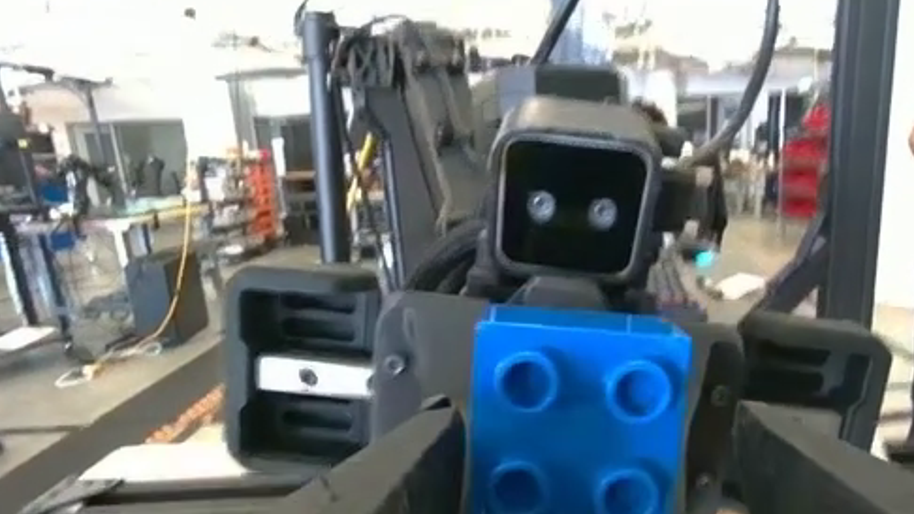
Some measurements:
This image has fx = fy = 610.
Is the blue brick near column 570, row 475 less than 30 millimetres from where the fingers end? Yep.
